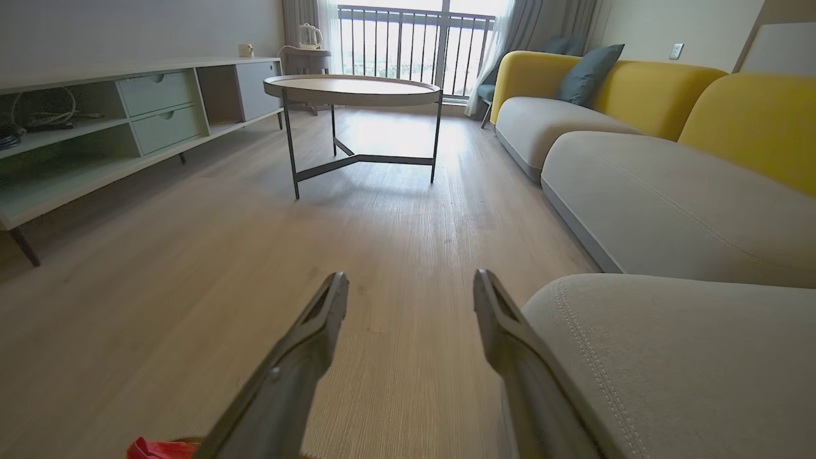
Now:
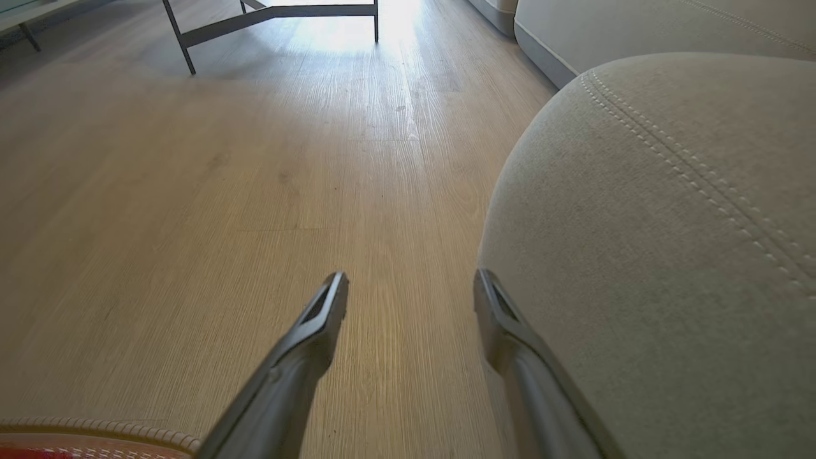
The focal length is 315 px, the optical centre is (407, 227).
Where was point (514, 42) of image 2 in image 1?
[540, 188]
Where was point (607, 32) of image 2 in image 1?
[606, 204]
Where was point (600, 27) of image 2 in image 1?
[602, 199]
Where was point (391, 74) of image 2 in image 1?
[442, 211]
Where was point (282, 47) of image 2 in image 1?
[361, 182]
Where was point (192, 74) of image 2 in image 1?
[297, 199]
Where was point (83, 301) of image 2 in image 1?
[223, 366]
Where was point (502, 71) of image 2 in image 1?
[530, 215]
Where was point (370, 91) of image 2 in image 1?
[425, 224]
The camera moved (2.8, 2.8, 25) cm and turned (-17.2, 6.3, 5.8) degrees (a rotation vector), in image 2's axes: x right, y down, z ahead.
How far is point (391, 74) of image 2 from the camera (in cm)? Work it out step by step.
Match in image 1: (442, 211)
Lens distortion: small
Without the rotation = (442, 211) rotated by (17.2, -6.3, -5.8) degrees = (401, 110)
Shift in y = 110 - 74 = 36 px
Pixels from centre = 110 - 227 = -117 px
Depth = (focal length × move down - pixels from centre × move ahead) / shift = (315 × 2.8 - (-117) × 25) / 36 = (882 - (-2925)) / 36 = 3807 / 36 = 105.8 cm
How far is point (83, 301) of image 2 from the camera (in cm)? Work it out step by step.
Match in image 1: (223, 366)
Lens distortion: too large to triangulate
Depth by eye ≈ 45.2 cm
